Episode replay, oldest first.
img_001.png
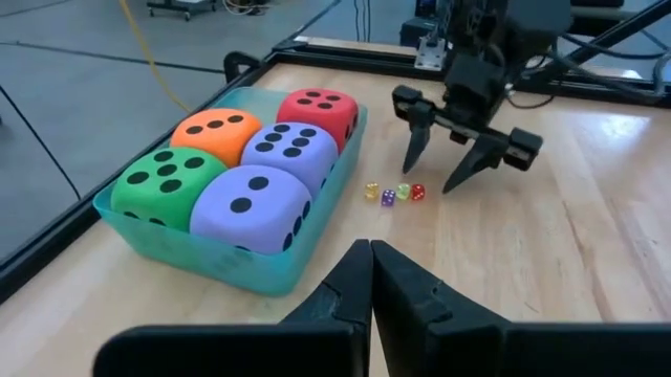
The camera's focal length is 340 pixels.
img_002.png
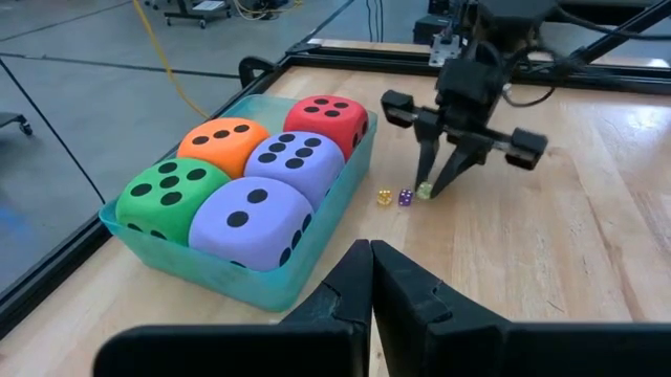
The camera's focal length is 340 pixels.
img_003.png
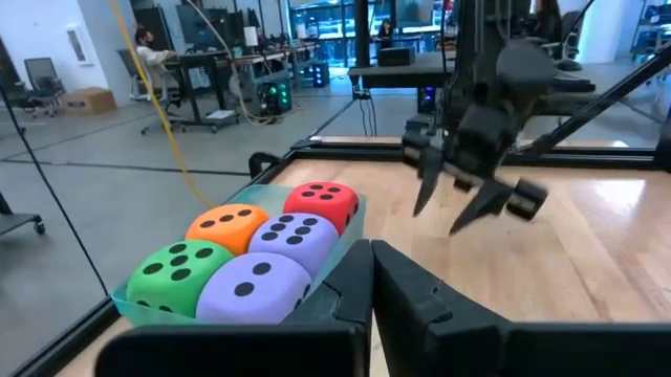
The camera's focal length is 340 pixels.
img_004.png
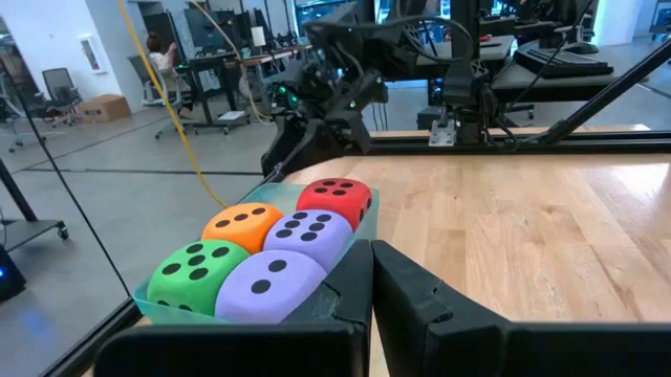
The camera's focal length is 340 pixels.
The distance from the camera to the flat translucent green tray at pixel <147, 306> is 31 cm.
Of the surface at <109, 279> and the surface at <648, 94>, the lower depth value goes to the surface at <109, 279>.
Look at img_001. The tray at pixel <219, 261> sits 27 cm from the camera.
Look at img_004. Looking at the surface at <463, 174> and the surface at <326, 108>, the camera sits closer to the surface at <326, 108>.
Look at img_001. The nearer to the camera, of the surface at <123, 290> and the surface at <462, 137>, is the surface at <123, 290>.
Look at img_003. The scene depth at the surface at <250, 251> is 34 cm.
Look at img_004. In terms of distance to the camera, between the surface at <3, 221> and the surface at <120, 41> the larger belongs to the surface at <120, 41>.
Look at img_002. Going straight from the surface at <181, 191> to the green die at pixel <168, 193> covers 1 cm.
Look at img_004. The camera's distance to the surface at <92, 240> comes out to 226 cm.
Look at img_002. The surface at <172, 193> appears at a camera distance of 28 cm.
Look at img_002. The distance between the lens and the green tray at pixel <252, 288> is 26 cm.
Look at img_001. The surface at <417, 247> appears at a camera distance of 34 cm.
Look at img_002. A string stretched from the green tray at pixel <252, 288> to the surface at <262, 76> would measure 48 cm.
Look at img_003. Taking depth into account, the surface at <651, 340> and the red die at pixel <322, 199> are 38 cm apart.
